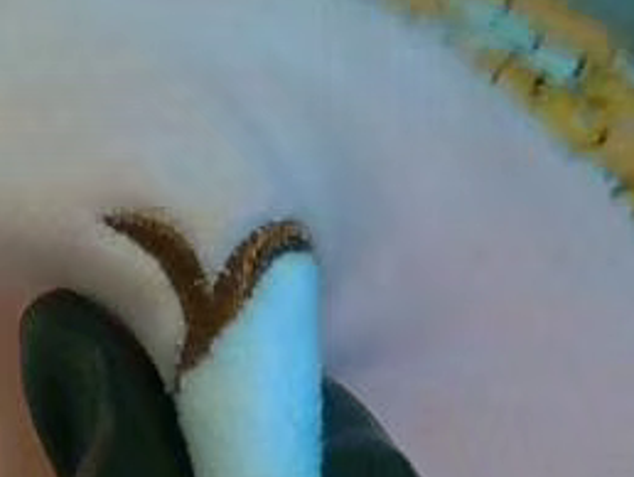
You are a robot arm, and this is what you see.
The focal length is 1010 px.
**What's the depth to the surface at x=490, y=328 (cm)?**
around 15.1 cm

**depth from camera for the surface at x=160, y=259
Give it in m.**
around 0.085 m

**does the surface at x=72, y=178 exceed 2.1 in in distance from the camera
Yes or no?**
yes

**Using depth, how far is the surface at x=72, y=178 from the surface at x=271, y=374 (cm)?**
around 4.0 cm

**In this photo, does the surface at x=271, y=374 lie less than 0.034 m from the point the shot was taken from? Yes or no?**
no

